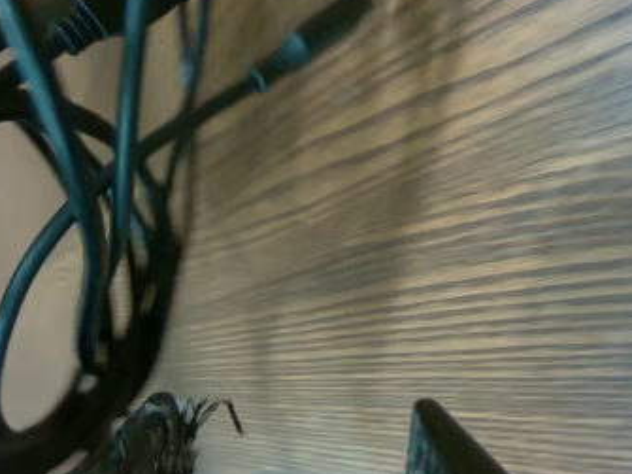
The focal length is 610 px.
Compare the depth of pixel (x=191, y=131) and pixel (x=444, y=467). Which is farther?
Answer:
pixel (x=191, y=131)
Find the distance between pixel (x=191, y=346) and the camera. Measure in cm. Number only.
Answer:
33.8
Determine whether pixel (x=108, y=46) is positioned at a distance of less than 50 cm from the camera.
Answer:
yes
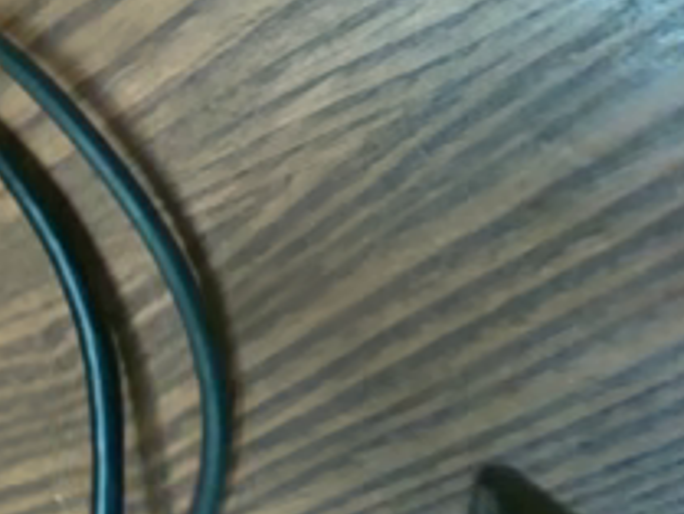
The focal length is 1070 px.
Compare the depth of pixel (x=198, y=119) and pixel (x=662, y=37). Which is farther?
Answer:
pixel (x=198, y=119)
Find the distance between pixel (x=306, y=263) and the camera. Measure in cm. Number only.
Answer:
14.3
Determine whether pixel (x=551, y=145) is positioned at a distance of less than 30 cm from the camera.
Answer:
yes
